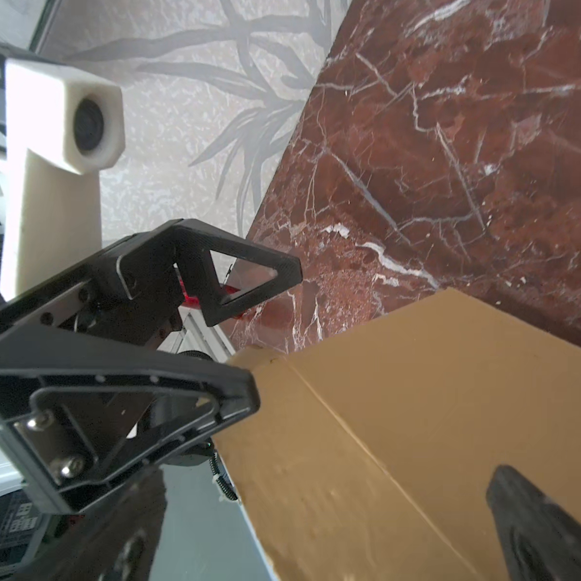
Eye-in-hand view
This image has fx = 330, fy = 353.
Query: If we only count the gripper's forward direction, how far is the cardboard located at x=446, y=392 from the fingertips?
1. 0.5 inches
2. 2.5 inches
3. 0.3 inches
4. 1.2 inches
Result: 2
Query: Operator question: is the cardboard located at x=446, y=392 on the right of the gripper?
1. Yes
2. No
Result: 1
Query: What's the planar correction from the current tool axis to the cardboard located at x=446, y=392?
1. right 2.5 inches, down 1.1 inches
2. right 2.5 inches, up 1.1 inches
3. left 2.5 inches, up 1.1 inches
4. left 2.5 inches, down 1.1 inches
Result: 1
